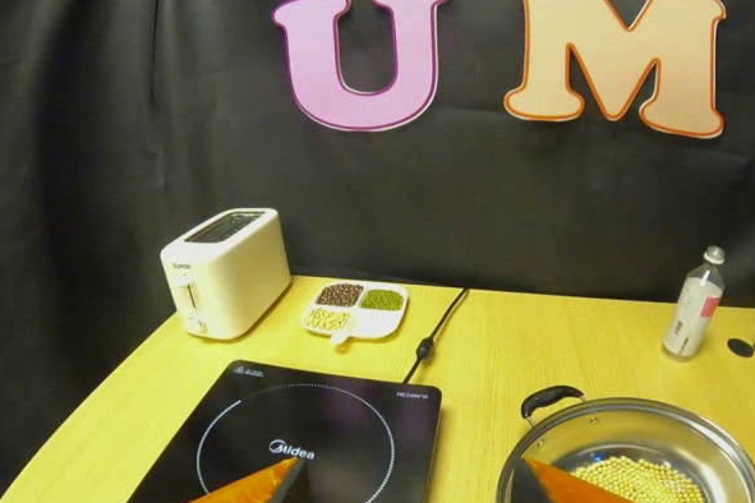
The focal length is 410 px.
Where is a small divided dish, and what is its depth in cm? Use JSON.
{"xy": [357, 309], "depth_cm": 65.0}
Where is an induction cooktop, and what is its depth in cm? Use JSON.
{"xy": [354, 470], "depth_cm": 33.9}
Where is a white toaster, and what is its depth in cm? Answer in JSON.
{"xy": [224, 271], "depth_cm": 53.5}
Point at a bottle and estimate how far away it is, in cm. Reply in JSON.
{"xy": [693, 305], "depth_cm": 47.2}
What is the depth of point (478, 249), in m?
0.687
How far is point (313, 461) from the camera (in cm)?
34.4
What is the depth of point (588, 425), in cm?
36.1
